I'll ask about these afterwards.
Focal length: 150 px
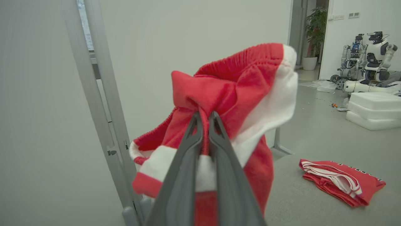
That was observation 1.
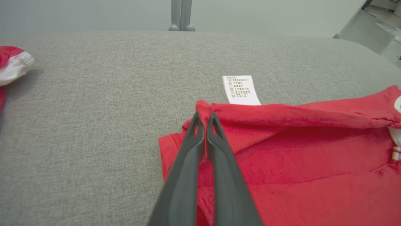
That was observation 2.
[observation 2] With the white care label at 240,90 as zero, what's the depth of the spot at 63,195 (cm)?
-9.7
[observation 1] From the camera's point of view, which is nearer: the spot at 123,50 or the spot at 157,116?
spot at 123,50
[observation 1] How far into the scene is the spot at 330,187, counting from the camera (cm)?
45.3
